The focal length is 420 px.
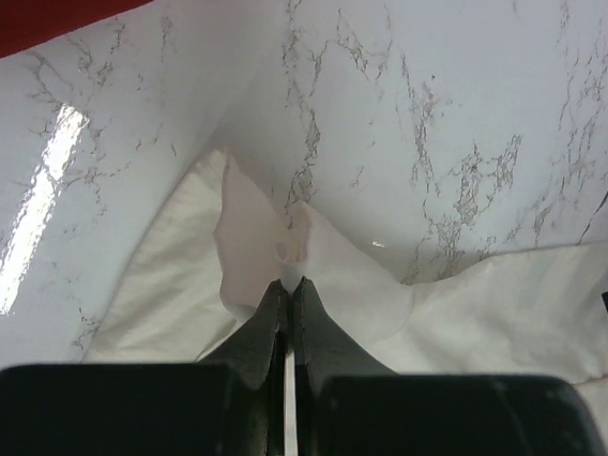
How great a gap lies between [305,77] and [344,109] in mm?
37

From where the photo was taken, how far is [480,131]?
0.360 meters

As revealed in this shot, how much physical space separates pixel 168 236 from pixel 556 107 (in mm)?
357

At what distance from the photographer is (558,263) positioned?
0.448 metres

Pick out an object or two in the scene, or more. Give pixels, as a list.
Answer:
- cream cloth (269, 236)

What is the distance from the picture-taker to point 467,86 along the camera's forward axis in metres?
0.342

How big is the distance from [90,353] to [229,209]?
0.140 meters

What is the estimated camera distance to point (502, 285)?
42.1 cm

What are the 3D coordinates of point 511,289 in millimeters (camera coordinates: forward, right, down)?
(428, 211, 63)

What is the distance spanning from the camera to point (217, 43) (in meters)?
0.262

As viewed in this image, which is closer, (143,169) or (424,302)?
(143,169)

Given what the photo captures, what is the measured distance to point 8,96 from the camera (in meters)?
0.229

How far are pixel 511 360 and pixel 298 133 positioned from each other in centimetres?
35.3

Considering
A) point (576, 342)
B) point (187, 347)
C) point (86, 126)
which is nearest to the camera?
point (86, 126)

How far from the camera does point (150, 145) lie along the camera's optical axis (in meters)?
0.264

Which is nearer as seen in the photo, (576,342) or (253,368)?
(253,368)

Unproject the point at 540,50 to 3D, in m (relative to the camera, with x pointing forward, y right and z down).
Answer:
(0.360, 0.201, -0.151)

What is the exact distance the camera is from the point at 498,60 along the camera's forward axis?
0.347 metres
